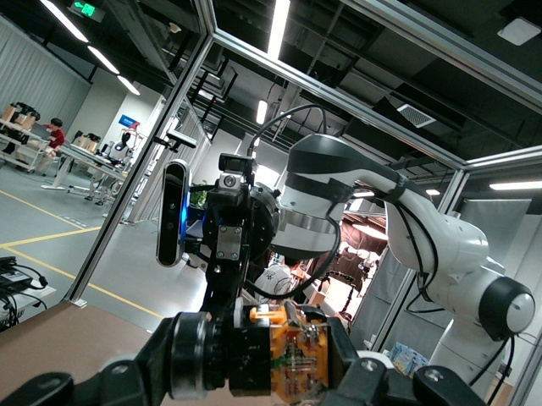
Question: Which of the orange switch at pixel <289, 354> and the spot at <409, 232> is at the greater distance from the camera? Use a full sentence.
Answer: Out of the orange switch at pixel <289, 354> and the spot at <409, 232>, the one further from the camera is the spot at <409, 232>.

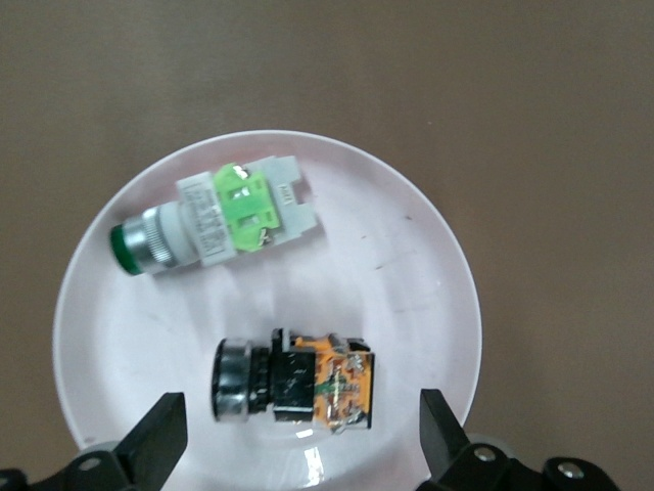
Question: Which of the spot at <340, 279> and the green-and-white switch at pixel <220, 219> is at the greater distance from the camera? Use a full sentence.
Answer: Out of the spot at <340, 279> and the green-and-white switch at pixel <220, 219>, the one further from the camera is the spot at <340, 279>.

